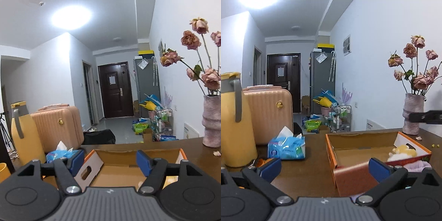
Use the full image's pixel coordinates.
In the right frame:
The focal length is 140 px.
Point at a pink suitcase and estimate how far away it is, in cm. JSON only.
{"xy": [269, 115], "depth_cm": 52.9}
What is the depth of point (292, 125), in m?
0.590
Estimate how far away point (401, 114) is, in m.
1.102
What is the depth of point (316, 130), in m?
2.879
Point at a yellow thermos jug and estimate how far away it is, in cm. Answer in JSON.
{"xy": [232, 121], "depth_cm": 35.6}
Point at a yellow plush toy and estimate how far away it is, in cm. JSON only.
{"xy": [405, 149], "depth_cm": 42.1}
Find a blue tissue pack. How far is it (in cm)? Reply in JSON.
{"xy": [286, 147], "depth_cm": 46.1}
